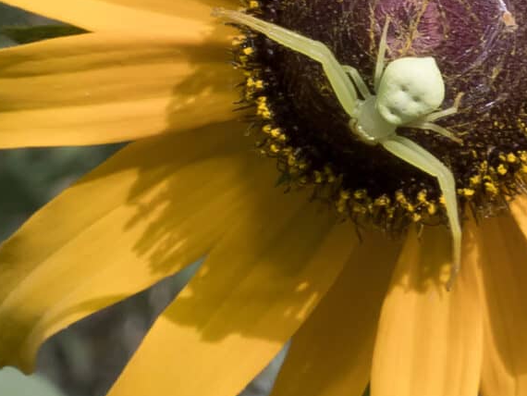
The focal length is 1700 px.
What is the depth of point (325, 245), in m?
0.088
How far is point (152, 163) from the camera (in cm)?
8.8
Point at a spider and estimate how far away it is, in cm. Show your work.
Pixel: (383, 107)
Opposite edges: (215, 8), (459, 221)
Size in pixels = √((459 − 215)² + (221 − 8)²) = 324 px
Real size ≈ 1.5 cm
Depth = focal length × real size / size in pixels = 1700 × 1.5 / 324 = 7.9 cm
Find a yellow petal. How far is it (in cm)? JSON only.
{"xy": [63, 92], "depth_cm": 8.5}
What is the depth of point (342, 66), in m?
0.078
